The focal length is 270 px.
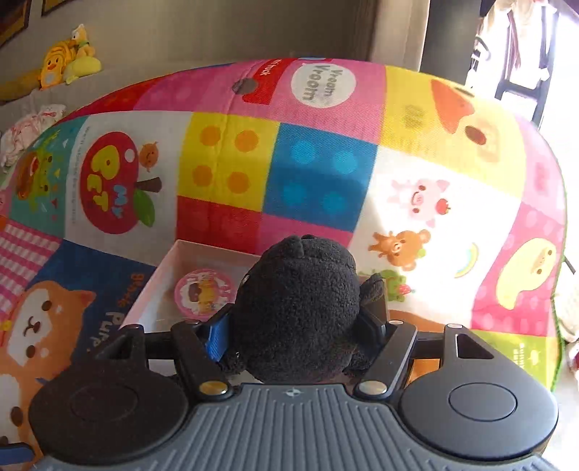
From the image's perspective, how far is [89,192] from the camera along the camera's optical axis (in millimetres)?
287

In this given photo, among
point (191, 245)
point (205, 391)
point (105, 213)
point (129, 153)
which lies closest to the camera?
point (205, 391)

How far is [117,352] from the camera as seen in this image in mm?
69

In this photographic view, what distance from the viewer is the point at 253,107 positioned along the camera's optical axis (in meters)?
0.259

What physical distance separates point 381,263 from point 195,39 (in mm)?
1125

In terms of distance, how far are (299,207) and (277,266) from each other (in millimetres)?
163

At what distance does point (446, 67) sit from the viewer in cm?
57.7

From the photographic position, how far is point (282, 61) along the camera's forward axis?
29.1 centimetres

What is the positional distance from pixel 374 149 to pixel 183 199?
0.702 ft

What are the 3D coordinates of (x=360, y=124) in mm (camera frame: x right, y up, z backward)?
(69, 123, -253)

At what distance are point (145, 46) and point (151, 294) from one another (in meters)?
1.208

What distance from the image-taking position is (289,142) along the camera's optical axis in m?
0.260

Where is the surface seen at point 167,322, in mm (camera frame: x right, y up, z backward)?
(-120, -75, -230)

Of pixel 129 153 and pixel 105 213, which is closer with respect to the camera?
pixel 129 153

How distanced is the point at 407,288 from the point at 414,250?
0.179ft

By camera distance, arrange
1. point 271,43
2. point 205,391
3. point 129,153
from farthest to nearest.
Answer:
point 271,43 > point 129,153 > point 205,391

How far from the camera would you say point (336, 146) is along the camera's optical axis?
0.257m

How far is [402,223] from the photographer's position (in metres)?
0.277

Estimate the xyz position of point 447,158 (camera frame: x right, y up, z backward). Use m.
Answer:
(0.168, 0.093, -0.249)

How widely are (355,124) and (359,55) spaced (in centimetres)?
30.9

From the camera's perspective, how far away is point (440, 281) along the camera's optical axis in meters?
0.304

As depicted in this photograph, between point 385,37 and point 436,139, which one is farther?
point 385,37

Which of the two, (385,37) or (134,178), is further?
(385,37)
